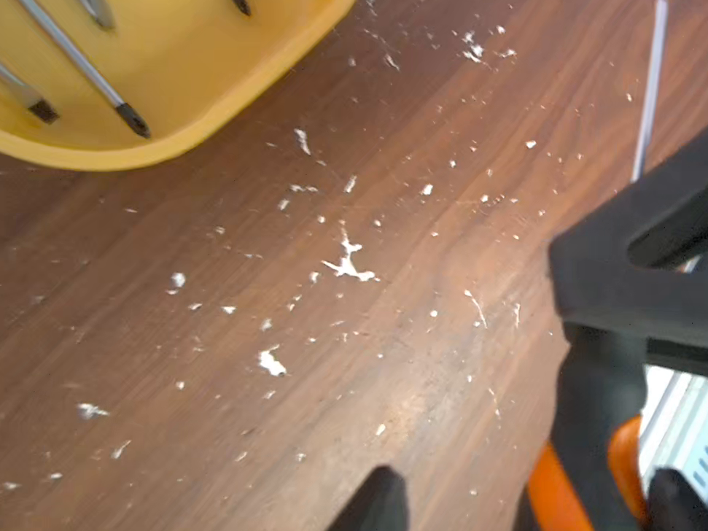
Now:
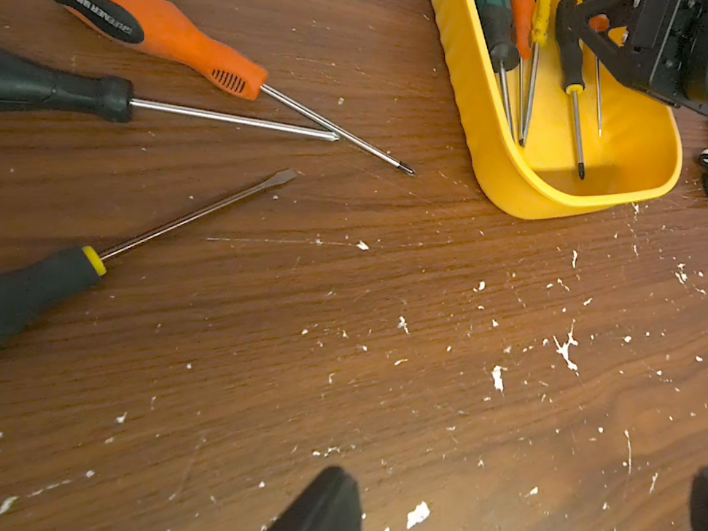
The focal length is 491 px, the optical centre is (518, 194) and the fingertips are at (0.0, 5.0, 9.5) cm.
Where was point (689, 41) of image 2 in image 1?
out of view
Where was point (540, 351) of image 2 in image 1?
[313, 292]
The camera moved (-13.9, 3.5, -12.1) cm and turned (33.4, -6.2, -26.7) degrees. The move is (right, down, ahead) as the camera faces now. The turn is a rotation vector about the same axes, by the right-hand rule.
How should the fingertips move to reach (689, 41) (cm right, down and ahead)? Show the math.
Match in image 1: out of view, so can't triangulate
Estimated depth ≈ 28.8 cm
Right of the camera ≈ 10.0 cm
Down from the camera ≈ -8.4 cm
Offset = (right, down, depth) - fingertips = (10.0, -8.4, 28.8) - (0.0, 5.0, 9.5) = (10.0, -13.4, 19.3) cm
Between the fingers? no
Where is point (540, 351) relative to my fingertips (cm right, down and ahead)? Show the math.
Match in image 1: (313, 292)
Lens distortion: small
Without the rotation = (313, 292) rotated by (-33.4, 6.2, 26.7) degrees = (225, 512)
Shift in x = 225 - 540 = -315 px
Pixels from centre = 225 - 518 = -293 px
Depth = (focal length × move right - pixels from centre × move ahead) / shift = (491 × (-13.9) - (-293) × (-12.1)) / (-315) = (-6824.9 - 3545.3) / (-315) = -10370.2 / (-315) = 32.9 cm
Right of the camera ≈ 1.5 cm
Down from the camera ≈ 9.8 cm
Offset = (right, down, depth) - fingertips = (1.5, 9.8, 32.9) - (0.0, 5.0, 9.5) = (1.5, 4.8, 23.4) cm
Between the fingers? no
